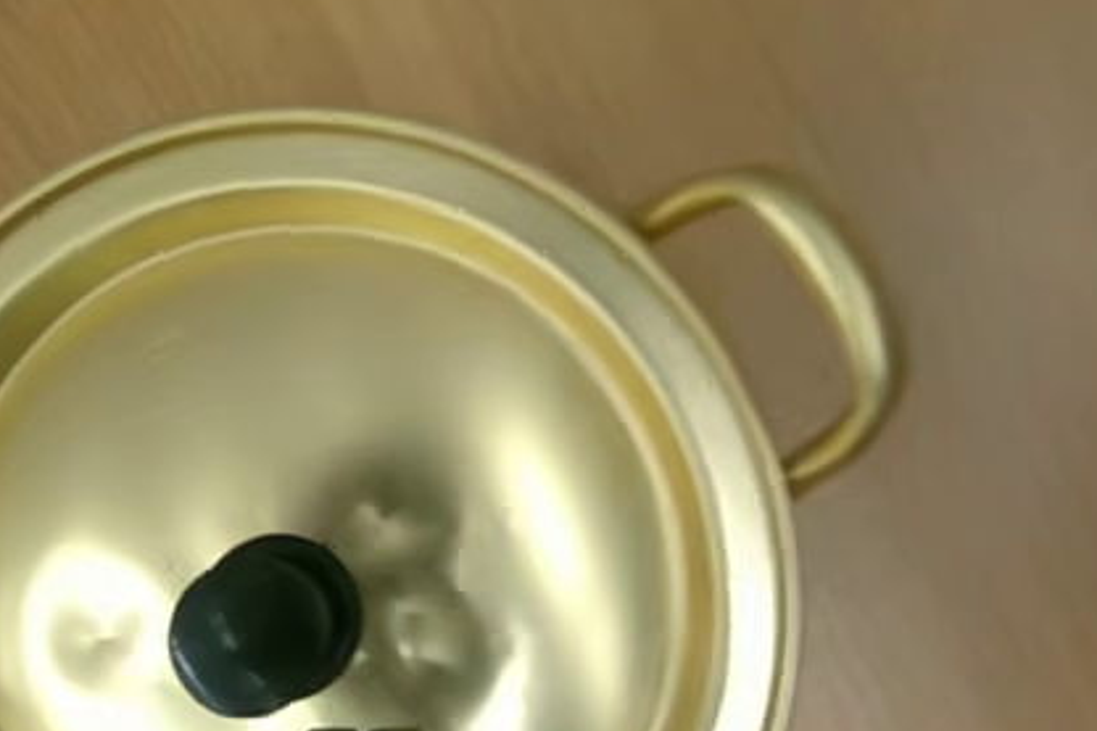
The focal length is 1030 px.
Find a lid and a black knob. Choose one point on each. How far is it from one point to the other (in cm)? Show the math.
Lid: pixel (486, 402), depth ≈ 17.5 cm
Black knob: pixel (267, 626), depth ≈ 14.6 cm
Gap in the image plane ≈ 4.7 cm
Depth gap = 17.5 - 14.6 = 2.9 cm
Total distance = sqrt(gap in the image plane^2 + depth gap^2) = sqrt(4.7^2 + 2.9^2) = 5.5 cm
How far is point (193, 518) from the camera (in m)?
0.175
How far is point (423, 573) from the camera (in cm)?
17.4
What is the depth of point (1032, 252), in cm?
23.6
